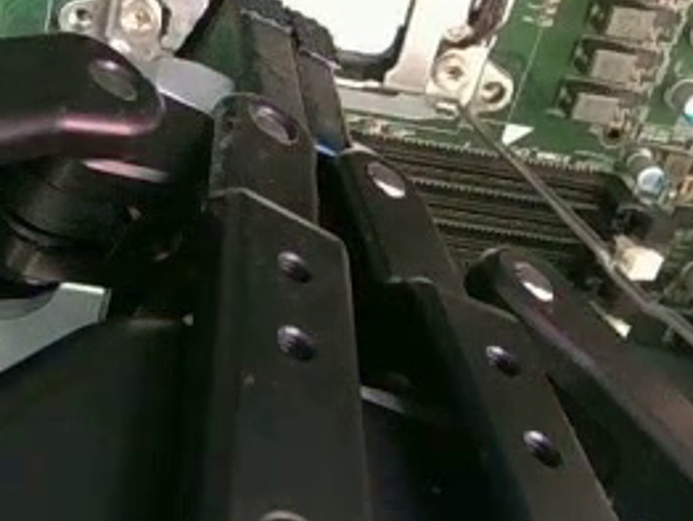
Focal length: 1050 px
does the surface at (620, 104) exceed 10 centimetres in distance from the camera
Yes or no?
Yes.
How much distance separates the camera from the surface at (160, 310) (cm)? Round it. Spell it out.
Ten centimetres.
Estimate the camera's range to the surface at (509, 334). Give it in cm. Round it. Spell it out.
Eleven centimetres.
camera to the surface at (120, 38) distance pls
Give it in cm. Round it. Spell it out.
Twenty-two centimetres.
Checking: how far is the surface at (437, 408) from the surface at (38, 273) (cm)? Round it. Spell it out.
Four centimetres.
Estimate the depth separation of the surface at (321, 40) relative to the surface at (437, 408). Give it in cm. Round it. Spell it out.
Seven centimetres.
